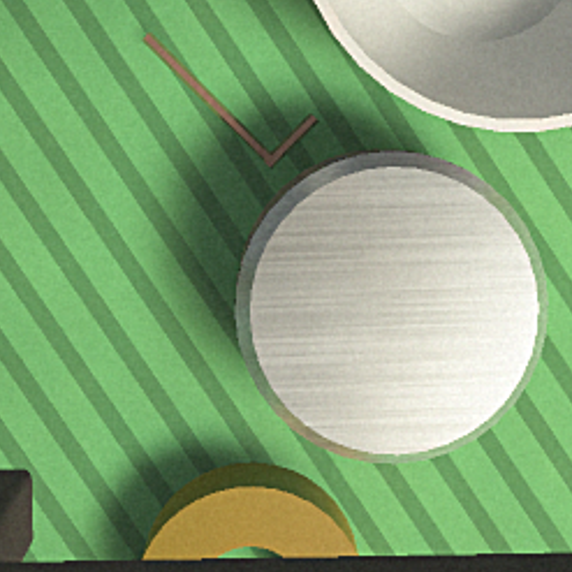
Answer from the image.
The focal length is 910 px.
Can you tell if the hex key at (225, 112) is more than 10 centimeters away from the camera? yes
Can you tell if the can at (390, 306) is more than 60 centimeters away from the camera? no
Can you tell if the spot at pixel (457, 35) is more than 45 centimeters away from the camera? no
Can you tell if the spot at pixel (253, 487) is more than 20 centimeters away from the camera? yes
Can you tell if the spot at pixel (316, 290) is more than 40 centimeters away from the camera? no
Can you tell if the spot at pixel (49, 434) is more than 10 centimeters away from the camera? yes
